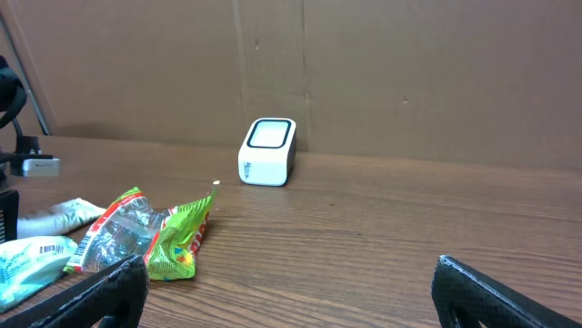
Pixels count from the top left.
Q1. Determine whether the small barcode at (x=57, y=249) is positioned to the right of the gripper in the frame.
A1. No

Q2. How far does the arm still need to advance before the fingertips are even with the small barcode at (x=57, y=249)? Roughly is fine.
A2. 20 centimeters

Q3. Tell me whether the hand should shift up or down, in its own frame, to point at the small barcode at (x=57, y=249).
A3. Down

